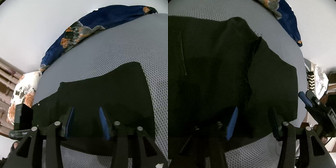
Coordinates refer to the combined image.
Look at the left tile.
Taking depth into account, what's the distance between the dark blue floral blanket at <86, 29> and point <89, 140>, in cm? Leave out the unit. 47.2
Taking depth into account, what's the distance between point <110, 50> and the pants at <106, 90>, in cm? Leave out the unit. 15.3
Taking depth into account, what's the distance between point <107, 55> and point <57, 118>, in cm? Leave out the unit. 28.5
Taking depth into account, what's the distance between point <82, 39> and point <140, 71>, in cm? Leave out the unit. 42.8
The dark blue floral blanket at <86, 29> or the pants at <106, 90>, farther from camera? dark blue floral blanket
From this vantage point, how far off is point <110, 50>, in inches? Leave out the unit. 10.0
